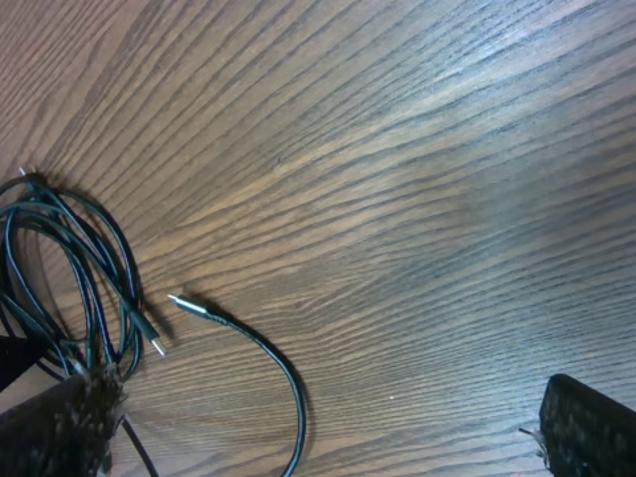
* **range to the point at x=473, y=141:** 178 mm.
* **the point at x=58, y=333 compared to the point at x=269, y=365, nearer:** The point at x=269, y=365.
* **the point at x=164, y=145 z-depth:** 259 mm.
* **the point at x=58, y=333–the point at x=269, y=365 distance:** 220 mm.
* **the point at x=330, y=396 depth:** 258 mm.
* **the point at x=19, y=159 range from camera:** 334 mm.
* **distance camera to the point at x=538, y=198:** 173 mm.
